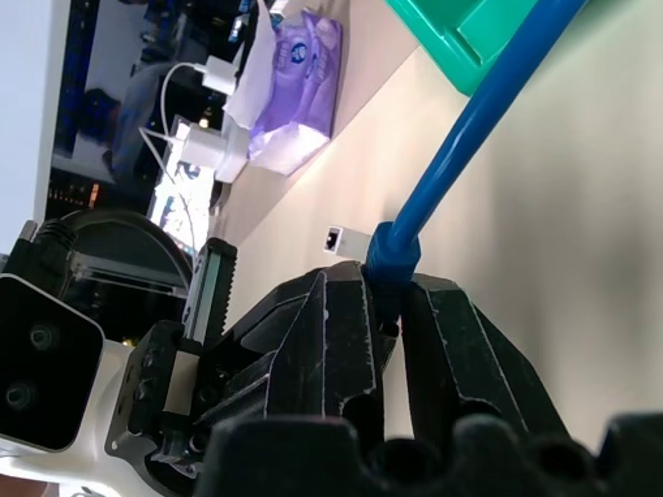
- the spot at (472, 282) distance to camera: 9 in.
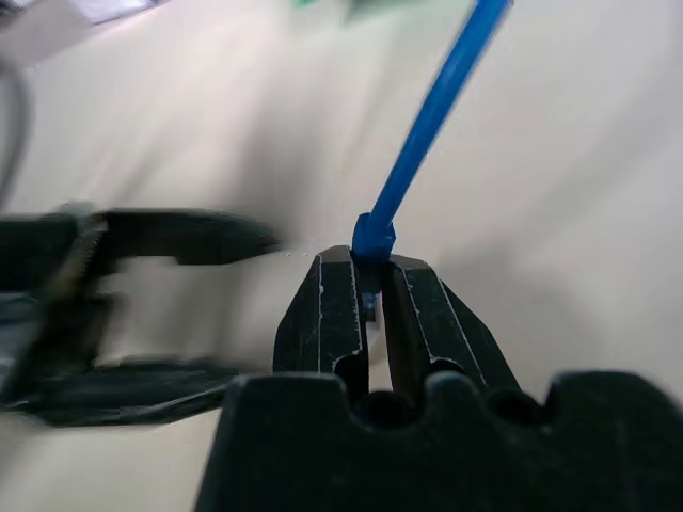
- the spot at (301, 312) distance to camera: 3 in.
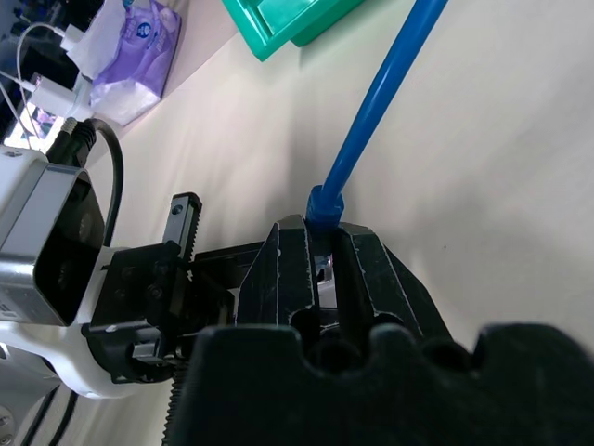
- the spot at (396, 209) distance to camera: 6 in.
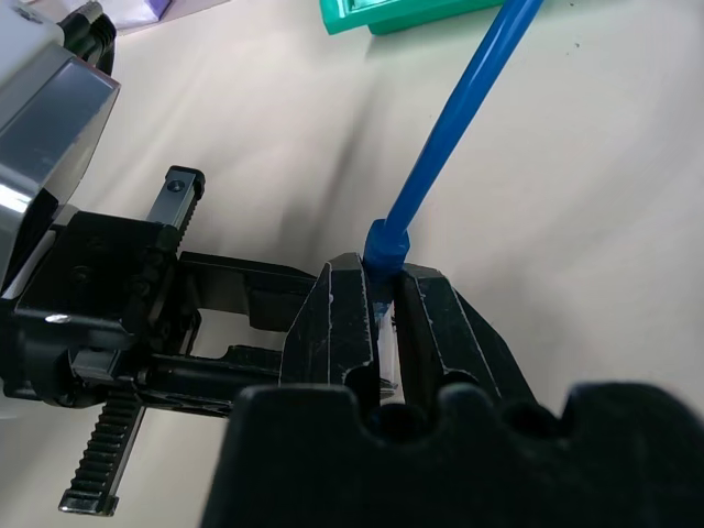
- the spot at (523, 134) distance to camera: 6 in.
